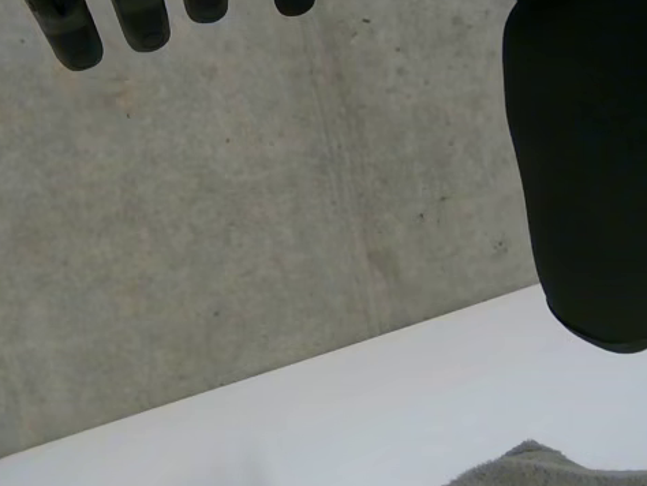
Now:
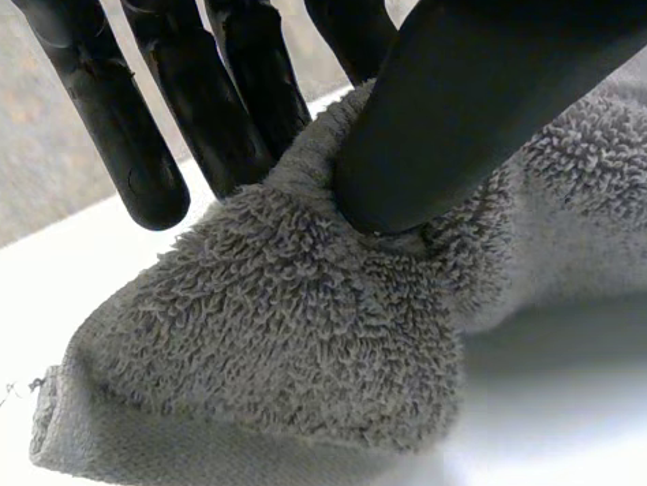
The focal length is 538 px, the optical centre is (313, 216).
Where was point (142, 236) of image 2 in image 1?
[221, 471]
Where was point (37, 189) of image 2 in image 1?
[126, 379]
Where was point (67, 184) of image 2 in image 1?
[154, 378]
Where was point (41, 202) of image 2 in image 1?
[126, 392]
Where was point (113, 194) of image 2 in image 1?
[196, 393]
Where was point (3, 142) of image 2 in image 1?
[106, 332]
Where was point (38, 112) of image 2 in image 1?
[145, 308]
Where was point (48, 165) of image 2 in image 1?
[141, 358]
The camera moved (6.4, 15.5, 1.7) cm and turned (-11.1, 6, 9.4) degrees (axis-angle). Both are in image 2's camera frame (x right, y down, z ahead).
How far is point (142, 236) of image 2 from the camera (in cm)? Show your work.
Match in image 1: (221, 471)
Lens distortion: small
Corrected for the turn = (221, 471) rotated by (11.1, -6, -9.4) degrees = (203, 372)
Disparity in y = 372 - 236 = 136 px
Pixels from centre = 372 - 216 = 156 px
Depth = (focal length * move down - pixels from centre * move ahead) / disparity = (538 * 15.5 - 156 * 1.7) / 136 = (8339 - 265.2) / 136 = 8073.8 / 136 = 59.4 cm
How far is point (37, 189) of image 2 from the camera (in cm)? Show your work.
Match in image 1: (126, 379)
Lens distortion: small
Corrected for the turn = (126, 379) rotated by (11.1, -6, -9.4) degrees = (91, 307)
Disparity in y = 307 - 189 = 118 px
Pixels from centre = 307 - 216 = 91 px
Depth = (focal length * move down - pixels from centre * move ahead) / disparity = (538 * 15.5 - 91 * 1.7) / 118 = (8339 - 154.7) / 118 = 8184.3 / 118 = 69.4 cm
